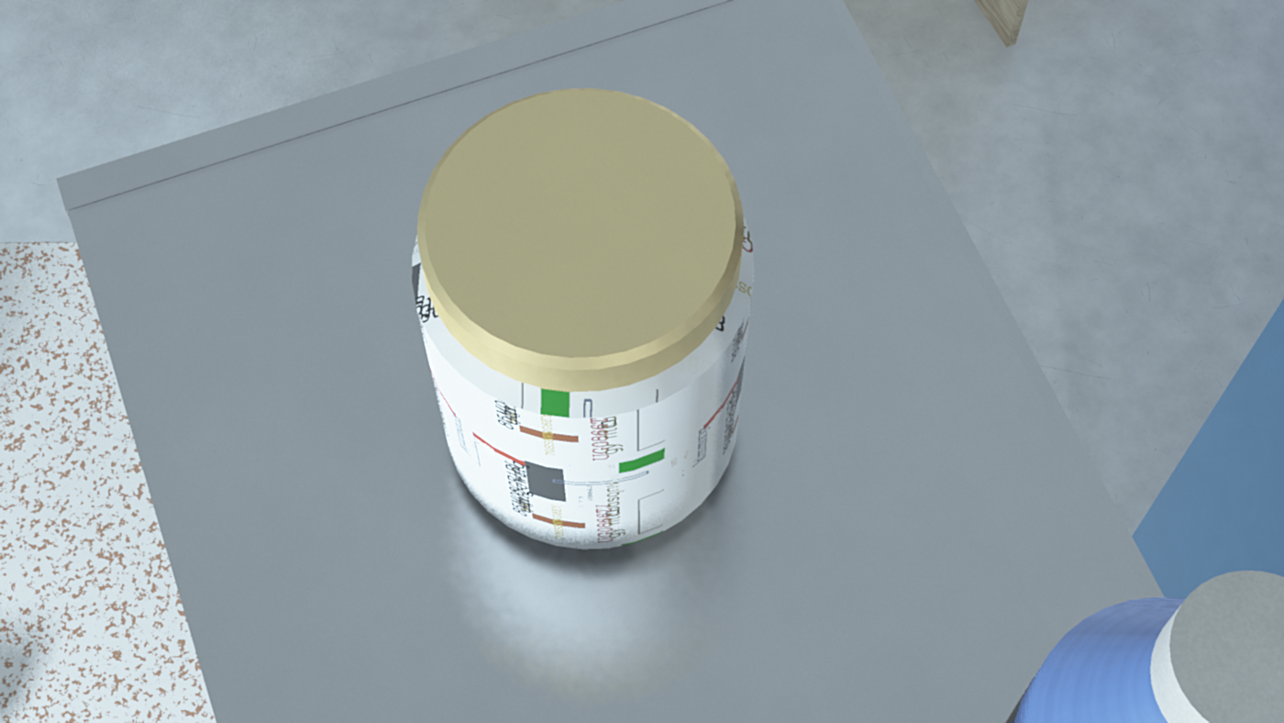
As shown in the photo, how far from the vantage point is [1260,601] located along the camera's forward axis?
0.312 metres

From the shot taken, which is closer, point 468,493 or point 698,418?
point 698,418

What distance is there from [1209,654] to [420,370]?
0.271 meters

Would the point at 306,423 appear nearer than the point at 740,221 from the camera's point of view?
No

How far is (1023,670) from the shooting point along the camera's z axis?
48.5 centimetres

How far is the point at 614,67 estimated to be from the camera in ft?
1.871

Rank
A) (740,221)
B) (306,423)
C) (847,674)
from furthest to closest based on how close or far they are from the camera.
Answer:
1. (306,423)
2. (847,674)
3. (740,221)

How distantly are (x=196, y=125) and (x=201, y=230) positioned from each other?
1.903m

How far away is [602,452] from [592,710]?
80mm

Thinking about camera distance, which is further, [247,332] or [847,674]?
[247,332]

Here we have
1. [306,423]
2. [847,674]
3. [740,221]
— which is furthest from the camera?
[306,423]

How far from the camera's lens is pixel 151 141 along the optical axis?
236.7 cm

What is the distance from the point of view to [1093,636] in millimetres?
353

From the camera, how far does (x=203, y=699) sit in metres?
1.191

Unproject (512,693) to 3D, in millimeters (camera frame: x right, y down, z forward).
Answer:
(-33, 86, 483)

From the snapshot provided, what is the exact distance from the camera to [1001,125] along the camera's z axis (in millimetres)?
2376

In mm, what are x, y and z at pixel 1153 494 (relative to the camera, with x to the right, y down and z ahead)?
(587, 153, 2149)

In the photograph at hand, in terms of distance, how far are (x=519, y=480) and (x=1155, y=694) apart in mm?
188

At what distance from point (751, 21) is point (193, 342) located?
195 mm

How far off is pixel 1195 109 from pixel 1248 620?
7.193 ft

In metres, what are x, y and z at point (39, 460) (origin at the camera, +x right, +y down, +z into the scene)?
(-0.407, 0.067, 1.266)

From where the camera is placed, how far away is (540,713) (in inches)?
18.92

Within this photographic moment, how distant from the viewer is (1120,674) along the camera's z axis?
0.334 metres
